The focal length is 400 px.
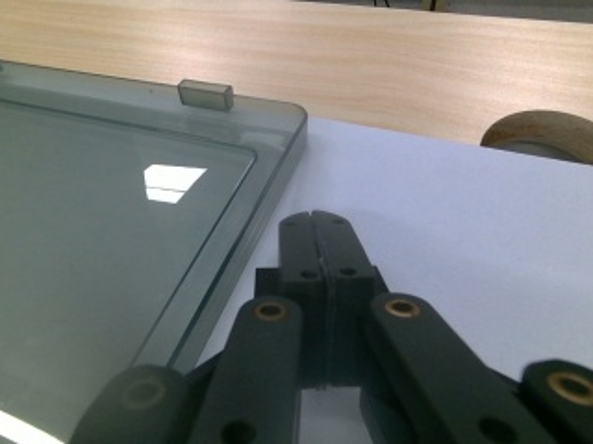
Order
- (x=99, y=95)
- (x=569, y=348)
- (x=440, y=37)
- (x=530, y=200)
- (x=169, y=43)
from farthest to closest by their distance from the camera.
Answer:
(x=169, y=43), (x=440, y=37), (x=99, y=95), (x=530, y=200), (x=569, y=348)

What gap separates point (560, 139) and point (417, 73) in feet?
0.210

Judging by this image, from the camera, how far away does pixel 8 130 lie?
6.27 inches

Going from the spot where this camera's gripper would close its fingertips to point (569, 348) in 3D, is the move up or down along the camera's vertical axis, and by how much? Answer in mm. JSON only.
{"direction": "down", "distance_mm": 24}

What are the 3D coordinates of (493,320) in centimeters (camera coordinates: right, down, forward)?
(4.9, 2.5, 10.3)

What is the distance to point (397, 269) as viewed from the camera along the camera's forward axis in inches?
4.44

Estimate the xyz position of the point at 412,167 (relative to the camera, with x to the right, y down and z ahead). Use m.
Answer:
(0.037, -0.017, 0.130)

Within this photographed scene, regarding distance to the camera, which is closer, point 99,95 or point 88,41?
point 99,95

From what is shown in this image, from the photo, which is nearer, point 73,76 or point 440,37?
point 73,76

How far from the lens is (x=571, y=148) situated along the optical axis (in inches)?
6.31

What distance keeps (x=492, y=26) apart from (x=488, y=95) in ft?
0.155

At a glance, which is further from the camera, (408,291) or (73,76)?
(73,76)

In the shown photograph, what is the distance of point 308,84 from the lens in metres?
0.189

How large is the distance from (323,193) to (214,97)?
52mm

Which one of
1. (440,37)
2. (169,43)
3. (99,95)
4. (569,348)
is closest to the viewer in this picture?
(569,348)

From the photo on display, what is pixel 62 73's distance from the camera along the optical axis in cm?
17.3

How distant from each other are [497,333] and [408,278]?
2.5 centimetres

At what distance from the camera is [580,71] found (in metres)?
0.175

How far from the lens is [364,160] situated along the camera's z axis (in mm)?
134

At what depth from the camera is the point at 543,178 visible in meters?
0.124

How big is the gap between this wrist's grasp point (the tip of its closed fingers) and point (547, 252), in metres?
0.065

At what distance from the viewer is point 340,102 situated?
0.181 meters

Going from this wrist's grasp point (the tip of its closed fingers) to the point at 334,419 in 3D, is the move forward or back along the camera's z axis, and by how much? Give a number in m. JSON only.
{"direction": "back", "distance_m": 0.035}

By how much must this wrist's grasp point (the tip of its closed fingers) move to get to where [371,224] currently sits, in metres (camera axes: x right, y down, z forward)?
(0.019, -0.005, 0.008)

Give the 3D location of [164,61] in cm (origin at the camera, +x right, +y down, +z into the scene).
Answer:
(-7.0, -8.5, 20.9)

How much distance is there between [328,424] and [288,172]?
7.0 centimetres

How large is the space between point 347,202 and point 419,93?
8.2cm
